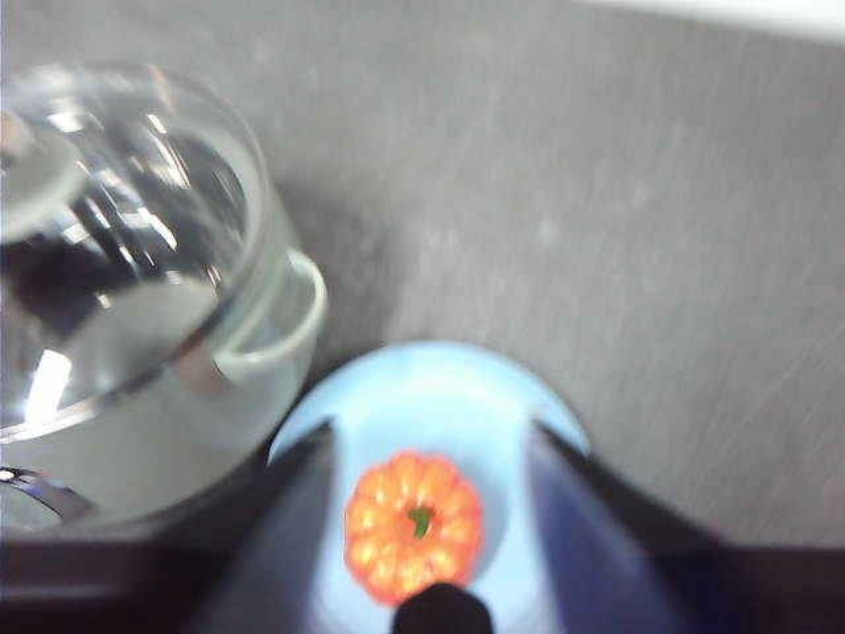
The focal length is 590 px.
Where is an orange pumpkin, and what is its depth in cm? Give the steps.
Location: (415, 525)
Edges: (346, 544), (480, 504)
Size in pixels = sqrt((480 - 346)^2 + (544 - 504)^2) = 140 px
Actual size: about 7.1 cm
Distance from the camera = focal length * actual size / size in pixels = 590 * 7.1 / 140 = 29.9 cm
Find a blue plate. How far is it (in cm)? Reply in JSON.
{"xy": [458, 402], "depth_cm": 39.2}
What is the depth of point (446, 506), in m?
0.306
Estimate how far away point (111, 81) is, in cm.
33.6
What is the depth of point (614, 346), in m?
0.417
